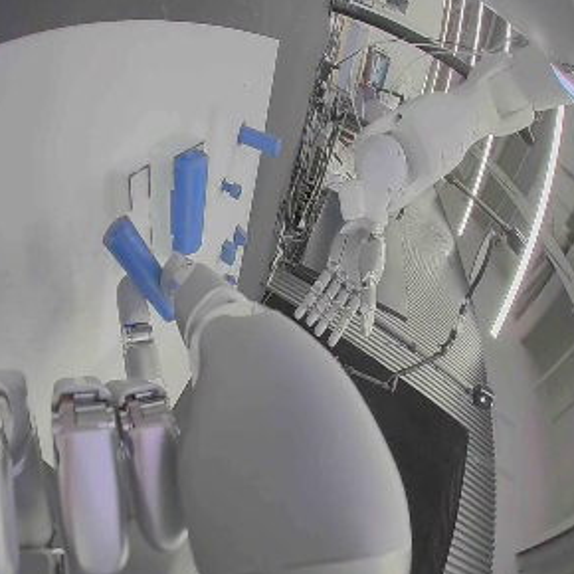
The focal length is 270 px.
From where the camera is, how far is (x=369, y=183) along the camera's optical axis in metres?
0.39

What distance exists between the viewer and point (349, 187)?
1.292ft

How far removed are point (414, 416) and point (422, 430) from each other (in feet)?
0.25

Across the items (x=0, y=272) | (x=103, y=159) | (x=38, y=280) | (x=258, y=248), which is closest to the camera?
(x=0, y=272)

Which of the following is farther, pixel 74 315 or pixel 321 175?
pixel 321 175

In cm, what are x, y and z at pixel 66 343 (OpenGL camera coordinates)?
(-12.9, -2.3, -11.8)

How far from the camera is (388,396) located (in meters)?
1.28

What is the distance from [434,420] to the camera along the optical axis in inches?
51.65

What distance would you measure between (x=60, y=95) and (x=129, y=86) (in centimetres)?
4.4

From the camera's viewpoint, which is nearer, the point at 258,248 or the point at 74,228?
the point at 74,228

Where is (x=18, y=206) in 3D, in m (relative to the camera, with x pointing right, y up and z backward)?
(-0.106, 0.034, -0.072)

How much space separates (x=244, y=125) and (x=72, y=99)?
19.8 cm

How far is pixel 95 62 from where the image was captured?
0.09m

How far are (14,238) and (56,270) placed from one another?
30mm

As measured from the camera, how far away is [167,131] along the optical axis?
160 mm

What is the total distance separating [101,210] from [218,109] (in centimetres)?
13.7

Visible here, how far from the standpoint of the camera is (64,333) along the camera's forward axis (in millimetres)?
115

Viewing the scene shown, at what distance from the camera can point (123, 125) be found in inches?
4.75

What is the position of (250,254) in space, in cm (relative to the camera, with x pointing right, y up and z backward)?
(-7.5, 5.5, -56.0)

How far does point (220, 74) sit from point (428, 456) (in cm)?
152.6

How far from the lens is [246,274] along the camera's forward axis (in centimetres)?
58.3

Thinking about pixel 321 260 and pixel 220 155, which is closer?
pixel 220 155

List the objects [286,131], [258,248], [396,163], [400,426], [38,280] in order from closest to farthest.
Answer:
[38,280] → [396,163] → [286,131] → [258,248] → [400,426]
